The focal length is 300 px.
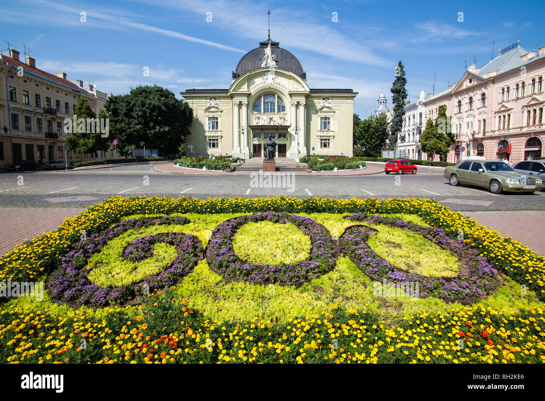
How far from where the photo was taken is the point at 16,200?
42.5ft

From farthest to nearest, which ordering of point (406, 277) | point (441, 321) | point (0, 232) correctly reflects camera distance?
1. point (0, 232)
2. point (406, 277)
3. point (441, 321)

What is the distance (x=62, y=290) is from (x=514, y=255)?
8.92 meters

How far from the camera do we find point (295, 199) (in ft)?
32.9

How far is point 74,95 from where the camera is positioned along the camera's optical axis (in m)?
52.8

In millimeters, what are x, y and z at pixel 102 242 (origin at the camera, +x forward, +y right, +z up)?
(7293, -4178, -1028)

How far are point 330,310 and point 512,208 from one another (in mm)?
11276

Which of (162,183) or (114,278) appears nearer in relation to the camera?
(114,278)

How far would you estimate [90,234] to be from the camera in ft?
25.3

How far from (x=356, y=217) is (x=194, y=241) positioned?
4767 mm

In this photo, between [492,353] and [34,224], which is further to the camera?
[34,224]

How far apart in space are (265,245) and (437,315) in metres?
3.88

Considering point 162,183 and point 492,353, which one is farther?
point 162,183

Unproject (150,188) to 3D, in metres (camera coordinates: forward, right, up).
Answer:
(17.36, -7.17, 0.73)

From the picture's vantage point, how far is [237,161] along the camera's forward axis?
40125 millimetres

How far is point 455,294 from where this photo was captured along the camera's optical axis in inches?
211

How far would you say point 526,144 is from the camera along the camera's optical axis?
40312mm

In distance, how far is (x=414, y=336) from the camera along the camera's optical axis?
4129mm

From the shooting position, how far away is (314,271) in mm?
6156

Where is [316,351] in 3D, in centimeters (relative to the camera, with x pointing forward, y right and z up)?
(391, 58, -200)

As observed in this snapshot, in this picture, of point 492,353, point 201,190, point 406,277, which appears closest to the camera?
point 492,353

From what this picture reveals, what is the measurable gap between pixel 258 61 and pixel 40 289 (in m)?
56.5

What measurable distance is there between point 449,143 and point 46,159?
63590 mm
